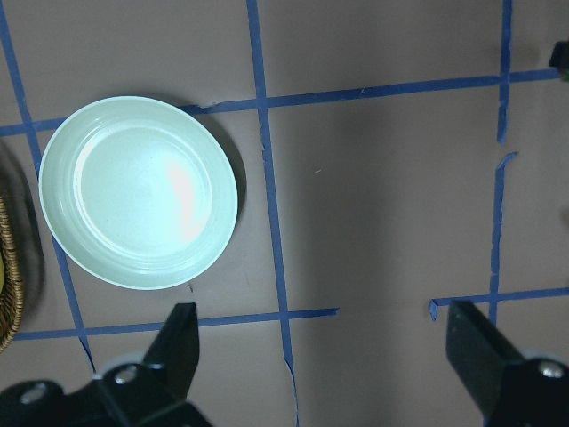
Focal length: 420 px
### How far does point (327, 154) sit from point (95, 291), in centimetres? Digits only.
30.0

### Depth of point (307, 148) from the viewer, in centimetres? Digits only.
42.2

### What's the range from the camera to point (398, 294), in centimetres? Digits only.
46.8

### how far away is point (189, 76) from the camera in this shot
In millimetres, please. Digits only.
402

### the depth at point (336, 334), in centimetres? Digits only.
48.2

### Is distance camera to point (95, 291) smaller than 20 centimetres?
Nope.

